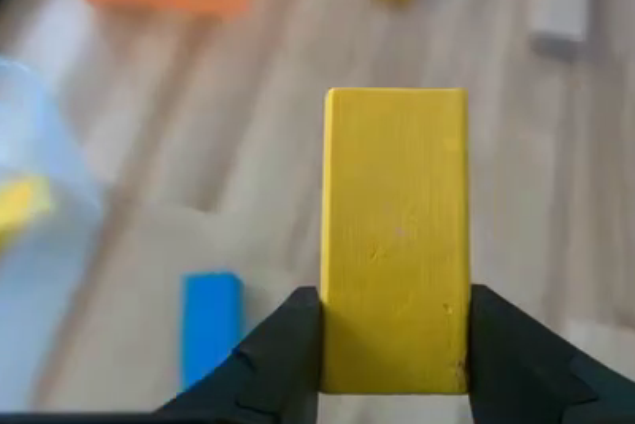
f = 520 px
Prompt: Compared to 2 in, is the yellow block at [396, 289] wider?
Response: no

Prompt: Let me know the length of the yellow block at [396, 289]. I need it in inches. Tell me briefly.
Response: 2.3 in end to end.

